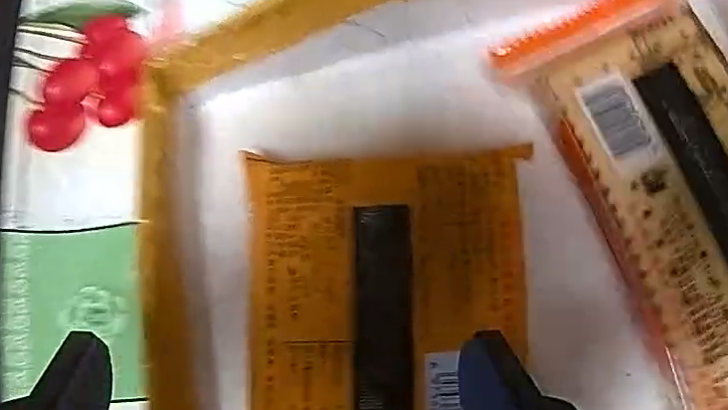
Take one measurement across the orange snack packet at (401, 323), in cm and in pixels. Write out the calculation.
Real span: about 6.6 cm
Edge pixels: (248, 315), (528, 330)
Span in the image = sqrt((528 - 248)^2 + (330 - 315)^2) = 280 px
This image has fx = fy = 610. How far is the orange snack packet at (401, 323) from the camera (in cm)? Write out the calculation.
Distance from the camera = focal length * real span / span in the image = 610 * 6.6 / 280 = 14.4 cm
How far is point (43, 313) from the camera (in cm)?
17.7
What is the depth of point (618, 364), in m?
0.125
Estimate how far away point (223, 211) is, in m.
0.177
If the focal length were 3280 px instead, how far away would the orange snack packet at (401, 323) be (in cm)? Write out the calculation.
Distance from the camera = focal length * real span / span in the image = 3280 * 6.6 / 280 = 77.3 cm
